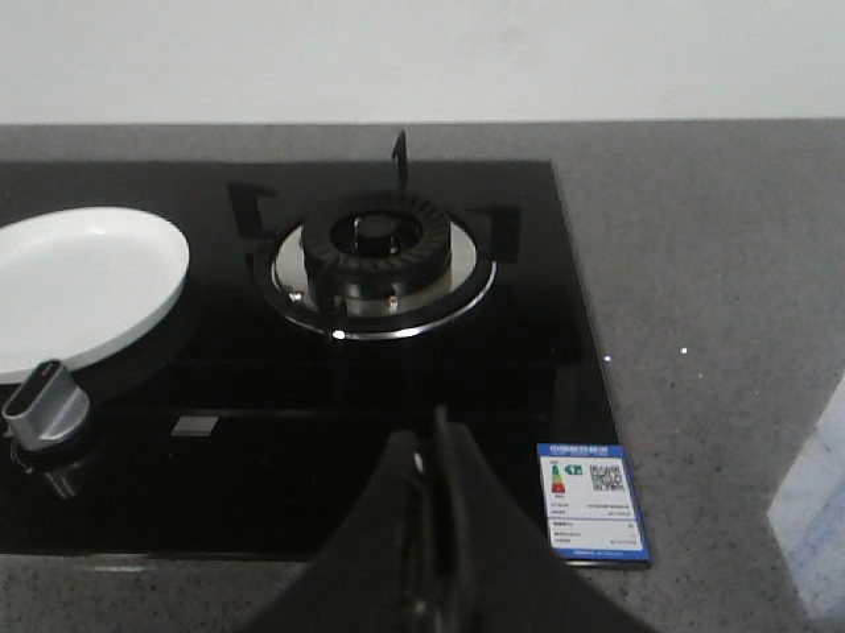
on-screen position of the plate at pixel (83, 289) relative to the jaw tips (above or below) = above
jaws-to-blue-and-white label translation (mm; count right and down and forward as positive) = 84, 140, 177
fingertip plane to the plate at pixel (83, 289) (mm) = 340
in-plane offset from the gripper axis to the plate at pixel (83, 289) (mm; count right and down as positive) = -244, 85
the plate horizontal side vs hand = left
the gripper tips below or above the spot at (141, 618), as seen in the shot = above
